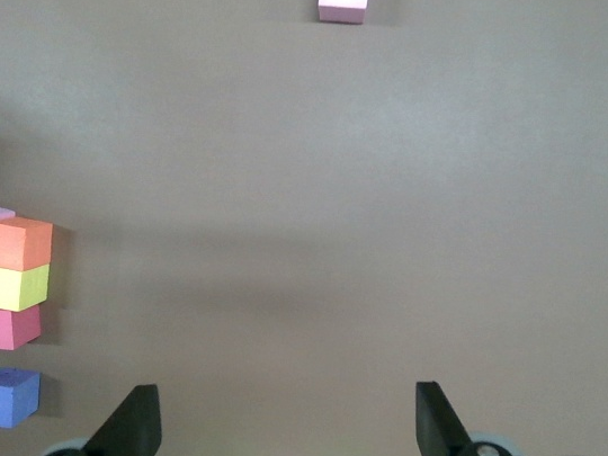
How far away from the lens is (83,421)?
2.331 ft

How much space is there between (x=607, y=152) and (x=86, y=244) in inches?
30.00

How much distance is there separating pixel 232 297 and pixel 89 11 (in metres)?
0.454

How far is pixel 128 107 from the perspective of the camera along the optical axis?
2.073 feet

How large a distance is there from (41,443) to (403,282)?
0.648m

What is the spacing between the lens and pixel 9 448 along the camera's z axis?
730mm

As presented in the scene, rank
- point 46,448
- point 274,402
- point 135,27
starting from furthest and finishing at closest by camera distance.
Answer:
point 46,448, point 274,402, point 135,27

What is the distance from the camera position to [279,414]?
67.8 cm

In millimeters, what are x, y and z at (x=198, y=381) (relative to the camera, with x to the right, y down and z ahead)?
(-164, 239, 683)

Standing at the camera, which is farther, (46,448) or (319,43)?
(46,448)

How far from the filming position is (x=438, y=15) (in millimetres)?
576

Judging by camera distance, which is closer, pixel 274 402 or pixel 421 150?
pixel 421 150

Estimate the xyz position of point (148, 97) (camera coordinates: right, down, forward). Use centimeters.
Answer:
(-22.2, -18.6, 62.7)

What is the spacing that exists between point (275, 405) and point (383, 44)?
55.5cm

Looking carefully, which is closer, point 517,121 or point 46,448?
point 517,121

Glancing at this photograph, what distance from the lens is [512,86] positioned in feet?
1.900

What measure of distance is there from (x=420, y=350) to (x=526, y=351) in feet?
0.509

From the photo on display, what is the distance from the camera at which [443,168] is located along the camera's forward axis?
603mm

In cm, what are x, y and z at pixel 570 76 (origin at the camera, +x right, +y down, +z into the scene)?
(35.8, -20.4, 57.0)

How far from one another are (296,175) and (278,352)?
27.0cm

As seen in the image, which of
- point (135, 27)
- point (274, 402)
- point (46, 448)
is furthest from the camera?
point (46, 448)

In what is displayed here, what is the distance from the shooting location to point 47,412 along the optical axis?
71.4 centimetres

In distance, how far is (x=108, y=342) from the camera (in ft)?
2.254
